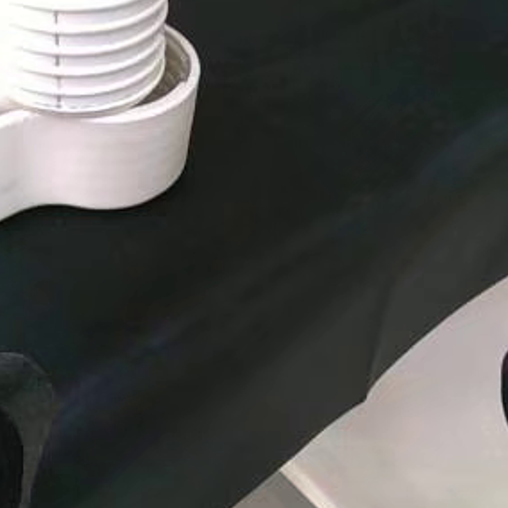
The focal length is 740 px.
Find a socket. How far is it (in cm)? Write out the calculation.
Position in the image: (97, 154)
Edges: (23, 195), (197, 92)
Apparent span = sqrt((197 - 23)^2 + (195 - 92)^2) = 202 px
Actual span: about 6.3 cm
Depth = focal length * actual span / apparent span = 740 * 6.3 / 202 = 23.1 cm
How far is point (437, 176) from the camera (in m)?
0.284
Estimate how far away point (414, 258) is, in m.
0.291
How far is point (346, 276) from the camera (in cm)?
26.0
